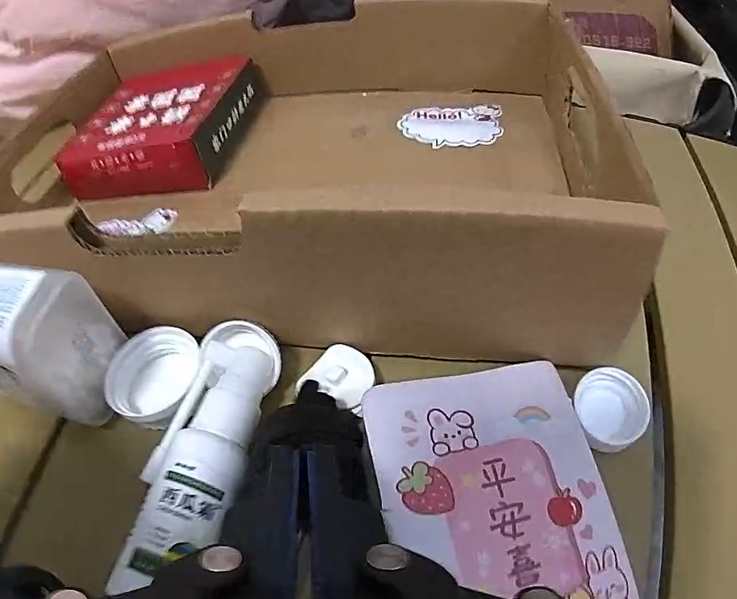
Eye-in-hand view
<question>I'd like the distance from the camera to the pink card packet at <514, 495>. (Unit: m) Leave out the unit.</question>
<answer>0.127</answer>
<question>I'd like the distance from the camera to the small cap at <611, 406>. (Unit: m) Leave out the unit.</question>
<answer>0.152</answer>
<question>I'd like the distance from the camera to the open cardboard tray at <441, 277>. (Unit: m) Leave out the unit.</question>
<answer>0.154</answer>
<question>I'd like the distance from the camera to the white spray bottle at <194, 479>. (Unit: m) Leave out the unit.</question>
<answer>0.131</answer>
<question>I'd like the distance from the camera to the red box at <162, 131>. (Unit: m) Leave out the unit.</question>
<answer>0.248</answer>
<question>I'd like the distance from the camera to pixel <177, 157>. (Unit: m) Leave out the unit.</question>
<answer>0.245</answer>
